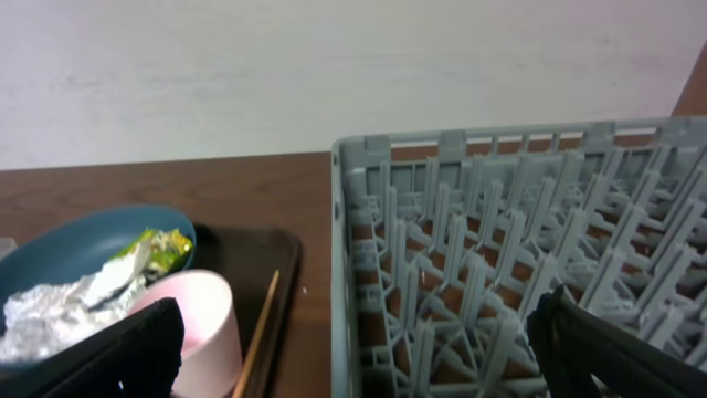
In camera terms, the target is the wooden chopstick @ column 244, row 377: what left/right, up/down and forward/back move should the dark-blue bowl-plate @ column 67, row 254 make to get there?
[A] left 23 cm, then up 8 cm, then back 11 cm
[B] left 23 cm, then down 8 cm, then back 11 cm
[C] right 23 cm, then up 8 cm, then back 11 cm
[D] right 23 cm, then down 8 cm, then back 11 cm
D
hey, quick one: if someone slid the dark-blue bowl-plate @ column 67, row 254 over to the pinkish-white cup @ column 212, row 359, would it be getting closer to the camera or farther from it?
[A] closer
[B] farther
A
Looking at the photo, should the gripper move up or down to decrease its distance from the pinkish-white cup @ column 212, row 359?
[A] down
[B] up
A
